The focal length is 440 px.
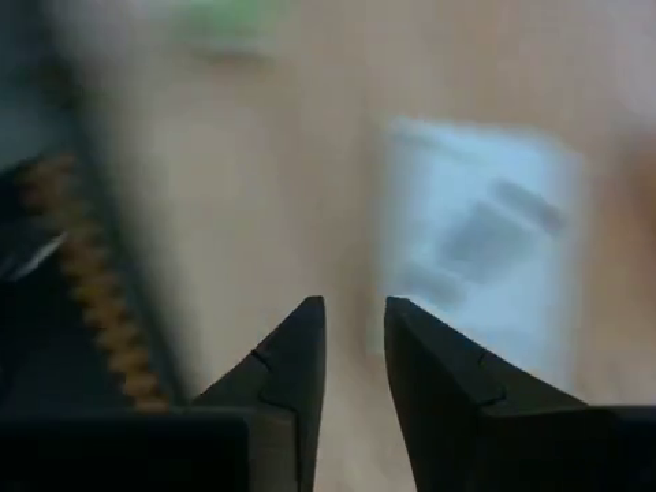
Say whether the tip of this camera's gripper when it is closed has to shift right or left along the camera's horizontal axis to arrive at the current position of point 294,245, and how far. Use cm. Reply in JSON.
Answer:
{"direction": "left", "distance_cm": 2.6}

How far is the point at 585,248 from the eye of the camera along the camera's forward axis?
235 mm

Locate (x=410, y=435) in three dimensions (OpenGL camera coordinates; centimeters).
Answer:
(1.6, -3.8, -8.8)

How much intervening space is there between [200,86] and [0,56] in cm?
10.8

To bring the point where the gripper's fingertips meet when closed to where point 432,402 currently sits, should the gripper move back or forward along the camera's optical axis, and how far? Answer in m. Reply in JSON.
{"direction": "back", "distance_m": 0.033}

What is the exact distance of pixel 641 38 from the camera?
248 millimetres

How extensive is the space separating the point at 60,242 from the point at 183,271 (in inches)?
2.53

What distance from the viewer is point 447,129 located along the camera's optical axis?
238 mm

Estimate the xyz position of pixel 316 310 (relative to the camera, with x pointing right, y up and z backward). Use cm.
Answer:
(-0.3, -1.4, -9.6)

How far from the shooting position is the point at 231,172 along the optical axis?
23.1cm

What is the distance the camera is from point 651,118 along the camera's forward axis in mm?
244

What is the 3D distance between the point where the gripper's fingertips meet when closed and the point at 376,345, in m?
0.121

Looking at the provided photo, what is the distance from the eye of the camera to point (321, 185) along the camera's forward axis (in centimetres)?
23.2

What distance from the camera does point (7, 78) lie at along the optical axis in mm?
232

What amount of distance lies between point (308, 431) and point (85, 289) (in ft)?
0.634

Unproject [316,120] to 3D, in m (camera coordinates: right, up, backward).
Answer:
(-0.006, 0.066, -0.235)

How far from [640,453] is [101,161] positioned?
247 mm

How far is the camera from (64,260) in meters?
0.222

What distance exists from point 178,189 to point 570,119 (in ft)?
0.699

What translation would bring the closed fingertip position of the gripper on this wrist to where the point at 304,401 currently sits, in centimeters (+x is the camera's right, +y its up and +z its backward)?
(-1.2, -0.3, 4.7)

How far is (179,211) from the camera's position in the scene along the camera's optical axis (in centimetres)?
22.8

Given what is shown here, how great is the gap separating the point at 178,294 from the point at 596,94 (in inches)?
9.76
